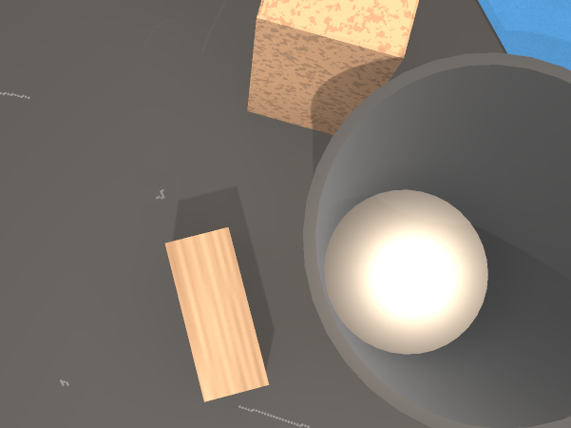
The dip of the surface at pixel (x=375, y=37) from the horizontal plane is 0 deg.
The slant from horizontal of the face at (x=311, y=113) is 90 deg.
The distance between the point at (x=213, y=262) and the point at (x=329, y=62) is 7.4 centimetres.
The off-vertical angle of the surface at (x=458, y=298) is 90 deg.
